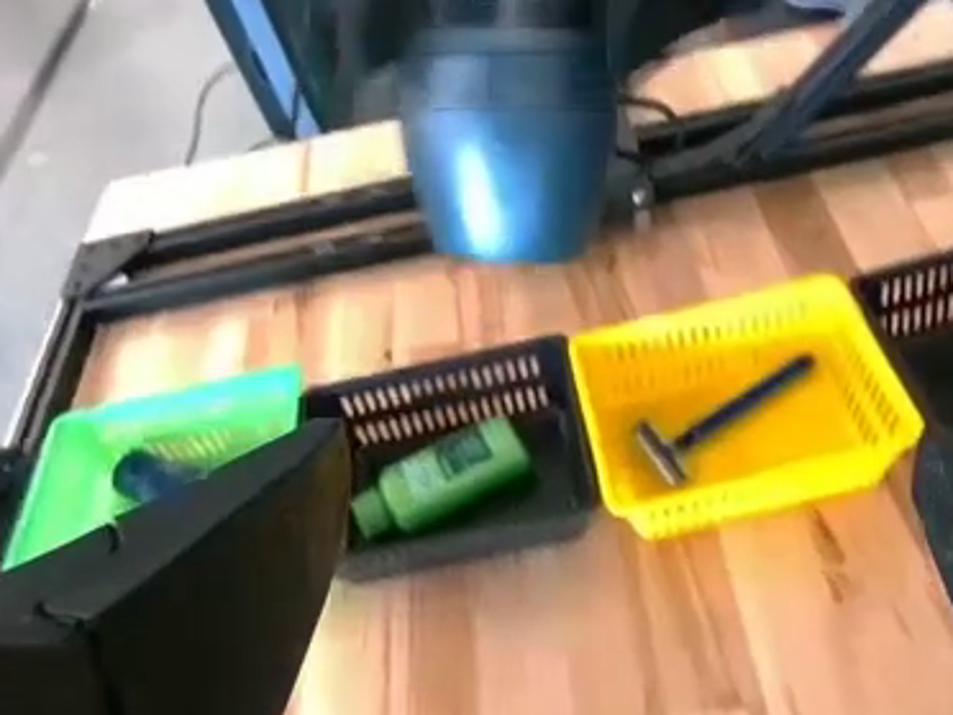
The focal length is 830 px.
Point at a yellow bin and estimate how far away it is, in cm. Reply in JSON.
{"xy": [662, 365], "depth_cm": 47.4}
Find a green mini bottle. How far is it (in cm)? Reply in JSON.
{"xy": [439, 480], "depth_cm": 44.8}
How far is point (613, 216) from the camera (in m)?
0.59
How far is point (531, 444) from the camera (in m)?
0.48
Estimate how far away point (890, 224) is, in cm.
55.2
